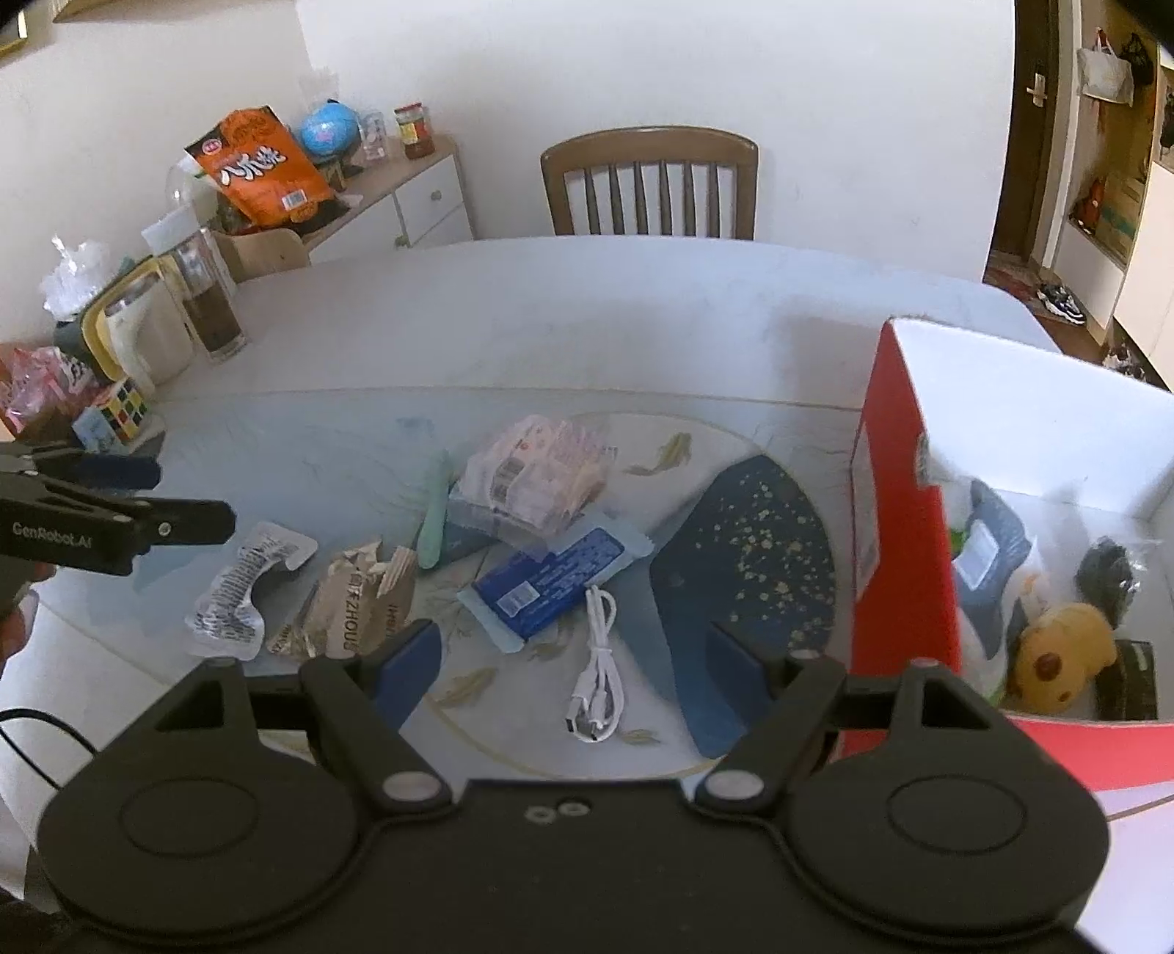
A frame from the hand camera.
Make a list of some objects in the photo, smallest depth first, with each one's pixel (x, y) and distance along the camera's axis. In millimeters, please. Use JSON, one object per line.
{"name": "white USB cable", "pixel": [594, 712], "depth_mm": 237}
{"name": "beige foil snack package", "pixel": [360, 599], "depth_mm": 248}
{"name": "blue snack package", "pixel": [514, 601], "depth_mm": 272}
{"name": "white plastic packet", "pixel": [224, 621], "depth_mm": 288}
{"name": "white plastic packet", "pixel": [536, 478], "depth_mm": 290}
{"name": "mint green plastic utensil", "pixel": [430, 539], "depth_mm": 319}
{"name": "clear bottle", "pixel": [179, 237], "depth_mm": 434}
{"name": "orange snack bag", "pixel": [252, 158], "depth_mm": 599}
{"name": "clear bottle", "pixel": [186, 183], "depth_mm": 647}
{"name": "wooden chair", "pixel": [246, 257], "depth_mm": 716}
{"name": "wooden chair", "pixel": [660, 147], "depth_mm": 951}
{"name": "clear plastic package", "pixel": [373, 135], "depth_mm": 1051}

